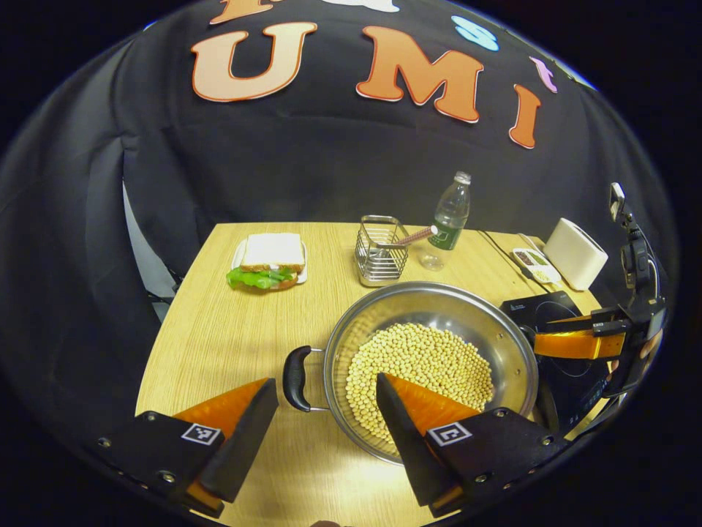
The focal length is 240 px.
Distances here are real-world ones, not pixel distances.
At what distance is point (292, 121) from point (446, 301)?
52.6 cm

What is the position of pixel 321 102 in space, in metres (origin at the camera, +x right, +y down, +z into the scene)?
(-0.053, -0.425, 0.418)

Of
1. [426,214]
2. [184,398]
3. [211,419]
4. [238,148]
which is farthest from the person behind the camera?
[426,214]

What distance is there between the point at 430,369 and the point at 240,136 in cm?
64.4

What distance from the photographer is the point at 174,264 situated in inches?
21.62

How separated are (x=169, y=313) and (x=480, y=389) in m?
0.454

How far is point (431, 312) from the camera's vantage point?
1.053 ft

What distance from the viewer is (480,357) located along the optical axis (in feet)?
0.911

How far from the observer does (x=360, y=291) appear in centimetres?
37.9

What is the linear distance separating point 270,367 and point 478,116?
0.773 metres

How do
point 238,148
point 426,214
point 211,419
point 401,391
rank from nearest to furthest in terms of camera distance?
point 211,419
point 401,391
point 238,148
point 426,214

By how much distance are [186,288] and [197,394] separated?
0.670 feet

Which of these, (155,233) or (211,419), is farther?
(155,233)

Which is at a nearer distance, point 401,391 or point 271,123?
point 401,391

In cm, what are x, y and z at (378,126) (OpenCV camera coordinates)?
(7.6, -36.5, 46.6)

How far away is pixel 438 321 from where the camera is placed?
0.323m

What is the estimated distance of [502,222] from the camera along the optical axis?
28.03 inches

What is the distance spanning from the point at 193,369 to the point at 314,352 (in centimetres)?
15.7

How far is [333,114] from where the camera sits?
0.443m

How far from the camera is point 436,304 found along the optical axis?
1.029 ft

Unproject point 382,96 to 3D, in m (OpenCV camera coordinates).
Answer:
(0.088, -0.438, 0.409)

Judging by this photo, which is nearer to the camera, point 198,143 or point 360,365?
point 360,365

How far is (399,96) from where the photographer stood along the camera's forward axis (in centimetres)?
40.9
